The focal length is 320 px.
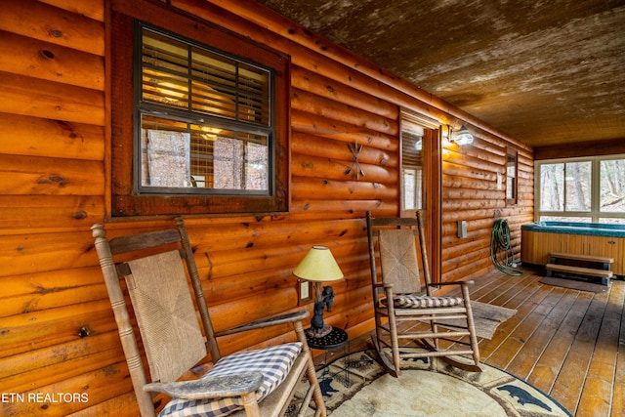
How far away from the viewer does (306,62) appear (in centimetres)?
243

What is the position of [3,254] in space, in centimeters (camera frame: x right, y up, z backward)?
(-121, -18, -126)

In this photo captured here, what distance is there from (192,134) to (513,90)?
371 centimetres

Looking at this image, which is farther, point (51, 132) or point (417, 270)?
point (417, 270)

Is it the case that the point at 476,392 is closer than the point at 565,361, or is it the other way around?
the point at 476,392

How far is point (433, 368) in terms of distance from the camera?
235 centimetres

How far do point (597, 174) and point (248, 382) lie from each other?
8.40m

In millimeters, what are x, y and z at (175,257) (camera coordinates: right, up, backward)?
(-683, -243, -1604)

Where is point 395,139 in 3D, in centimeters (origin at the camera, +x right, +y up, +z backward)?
(87, 72, -336)

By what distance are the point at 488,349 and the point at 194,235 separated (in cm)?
250

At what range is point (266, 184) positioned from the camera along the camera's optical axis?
215 cm

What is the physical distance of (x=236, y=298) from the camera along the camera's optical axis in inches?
79.7

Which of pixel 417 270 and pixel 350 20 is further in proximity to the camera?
pixel 417 270

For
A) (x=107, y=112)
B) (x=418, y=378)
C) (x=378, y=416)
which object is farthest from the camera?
(x=418, y=378)

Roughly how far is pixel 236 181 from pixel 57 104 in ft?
3.03

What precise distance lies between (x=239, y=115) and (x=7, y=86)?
41.6 inches

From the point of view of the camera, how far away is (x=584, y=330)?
303 cm

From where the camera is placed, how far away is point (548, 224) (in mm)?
6863

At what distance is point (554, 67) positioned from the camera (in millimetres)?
3119

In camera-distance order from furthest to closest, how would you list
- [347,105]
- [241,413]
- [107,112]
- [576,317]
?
[576,317]
[347,105]
[107,112]
[241,413]

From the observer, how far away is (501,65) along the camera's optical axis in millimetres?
3066

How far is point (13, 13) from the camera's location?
49.6 inches

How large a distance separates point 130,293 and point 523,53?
11.3ft
